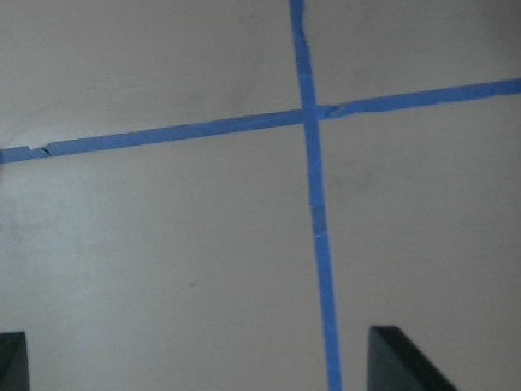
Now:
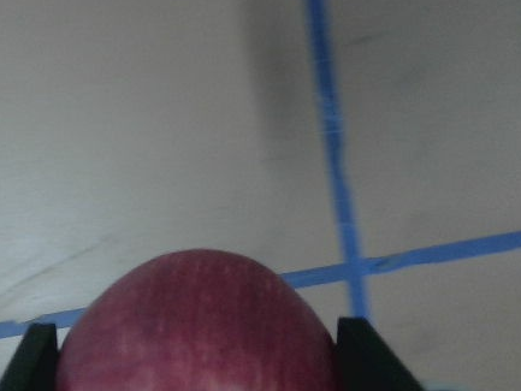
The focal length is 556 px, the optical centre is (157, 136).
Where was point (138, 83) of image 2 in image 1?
out of view
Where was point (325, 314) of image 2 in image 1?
[286, 152]
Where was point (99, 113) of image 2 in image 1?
out of view
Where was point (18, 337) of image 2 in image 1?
[30, 160]
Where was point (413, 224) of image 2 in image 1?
[357, 77]
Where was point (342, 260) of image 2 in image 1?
[301, 106]
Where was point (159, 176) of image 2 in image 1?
[155, 27]
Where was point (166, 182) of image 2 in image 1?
[161, 32]
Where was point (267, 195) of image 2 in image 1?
[242, 48]
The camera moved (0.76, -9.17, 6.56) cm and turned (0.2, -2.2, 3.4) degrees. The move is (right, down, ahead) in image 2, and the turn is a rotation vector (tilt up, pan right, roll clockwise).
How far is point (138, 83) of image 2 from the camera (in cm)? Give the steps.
In image 1: out of view, so can't triangulate
Estimated depth ≈ 29.0 cm
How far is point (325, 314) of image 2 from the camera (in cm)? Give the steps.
In image 1: (286, 152)
Lens distortion: small
Without the rotation = (286, 152) rotated by (-0.2, 2.2, -3.4) degrees = (310, 146)
Disparity in y = 146 - 314 = -168 px
Pixels from centre = 146 - 136 = 10 px
Depth = (focal length * move down - pixels from centre * move ahead) / disparity = (556 * (-9.17) - 10 * 6.56) / (-168) = (-5098.52 - 65.6) / (-168) = -5164.12 / (-168) = 30.7 cm
